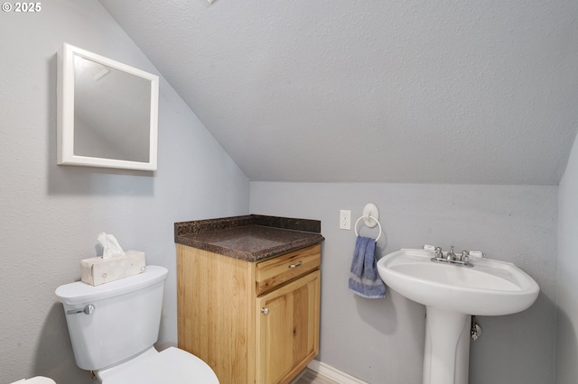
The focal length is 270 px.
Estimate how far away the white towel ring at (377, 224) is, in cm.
150.1
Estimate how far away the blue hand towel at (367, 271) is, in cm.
144.3
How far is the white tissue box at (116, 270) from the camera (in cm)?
113.1
